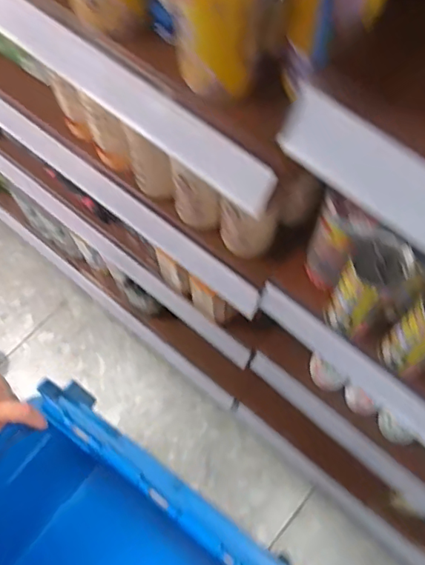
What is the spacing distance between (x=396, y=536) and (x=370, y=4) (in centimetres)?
105.3

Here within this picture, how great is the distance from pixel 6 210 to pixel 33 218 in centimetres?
15.0

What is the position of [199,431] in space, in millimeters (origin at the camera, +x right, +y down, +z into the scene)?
(-30, 351, 1182)

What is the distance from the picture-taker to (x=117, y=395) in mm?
1280

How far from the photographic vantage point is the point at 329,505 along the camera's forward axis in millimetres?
1114

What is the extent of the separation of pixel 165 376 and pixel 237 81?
946mm

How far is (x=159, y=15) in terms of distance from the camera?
41.9cm

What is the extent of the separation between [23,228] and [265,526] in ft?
3.031

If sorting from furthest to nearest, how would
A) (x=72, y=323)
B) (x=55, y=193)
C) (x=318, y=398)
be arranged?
1. (x=72, y=323)
2. (x=55, y=193)
3. (x=318, y=398)

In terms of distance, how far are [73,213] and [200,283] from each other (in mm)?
411

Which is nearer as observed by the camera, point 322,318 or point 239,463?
point 322,318

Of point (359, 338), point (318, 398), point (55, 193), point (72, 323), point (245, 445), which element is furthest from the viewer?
point (72, 323)

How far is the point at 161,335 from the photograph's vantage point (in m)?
1.249

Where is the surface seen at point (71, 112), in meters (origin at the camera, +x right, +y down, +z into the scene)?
(-0.176, -0.213, 0.664)

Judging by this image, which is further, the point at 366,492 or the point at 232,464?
the point at 232,464

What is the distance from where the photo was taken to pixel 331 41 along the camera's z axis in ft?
1.096

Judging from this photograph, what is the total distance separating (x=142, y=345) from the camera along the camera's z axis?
1274 mm

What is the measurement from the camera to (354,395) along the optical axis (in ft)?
2.491

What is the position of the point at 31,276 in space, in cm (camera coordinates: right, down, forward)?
(-47.6, -1.3, 137.9)

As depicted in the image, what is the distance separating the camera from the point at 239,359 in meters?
0.882

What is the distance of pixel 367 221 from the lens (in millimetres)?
433

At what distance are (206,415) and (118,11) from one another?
0.952 meters

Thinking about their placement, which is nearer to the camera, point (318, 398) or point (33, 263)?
point (318, 398)
